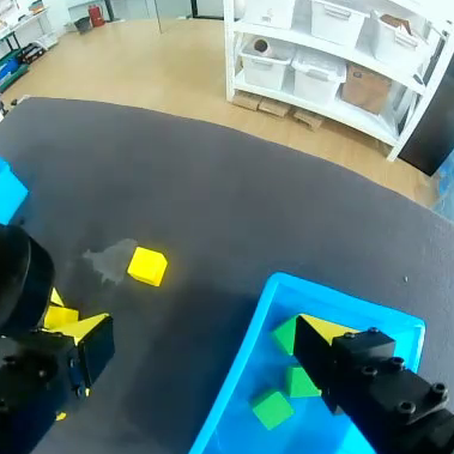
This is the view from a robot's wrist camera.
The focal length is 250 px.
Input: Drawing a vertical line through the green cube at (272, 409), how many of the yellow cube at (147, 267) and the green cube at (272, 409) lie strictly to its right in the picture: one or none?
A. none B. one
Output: A
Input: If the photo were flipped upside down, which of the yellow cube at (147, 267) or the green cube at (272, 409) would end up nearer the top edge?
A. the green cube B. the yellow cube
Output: A
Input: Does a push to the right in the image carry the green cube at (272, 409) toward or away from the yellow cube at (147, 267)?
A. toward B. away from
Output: B
